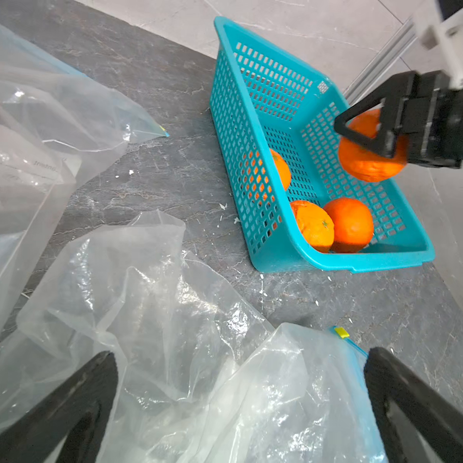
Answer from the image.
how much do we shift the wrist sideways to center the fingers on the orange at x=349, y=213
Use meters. 0.146 meters to the right
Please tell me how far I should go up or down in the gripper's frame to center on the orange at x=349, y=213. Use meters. 0.062 meters down
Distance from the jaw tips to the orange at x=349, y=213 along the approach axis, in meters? about 0.256 meters
